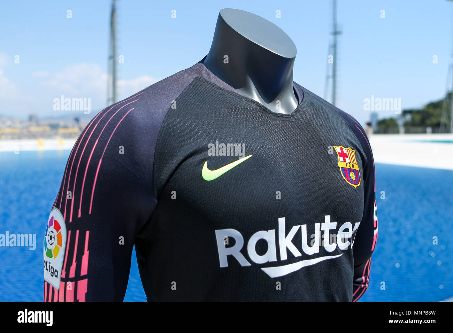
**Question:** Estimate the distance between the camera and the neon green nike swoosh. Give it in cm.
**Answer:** about 65.4 cm

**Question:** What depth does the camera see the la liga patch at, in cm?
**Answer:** about 66.6 cm

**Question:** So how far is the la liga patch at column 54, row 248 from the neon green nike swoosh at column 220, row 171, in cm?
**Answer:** about 22.5 cm

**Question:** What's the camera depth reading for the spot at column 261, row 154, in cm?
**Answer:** about 67.8 cm

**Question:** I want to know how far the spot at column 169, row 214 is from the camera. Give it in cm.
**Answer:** about 63.7 cm

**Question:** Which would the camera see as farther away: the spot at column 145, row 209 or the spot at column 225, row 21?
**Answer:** the spot at column 225, row 21

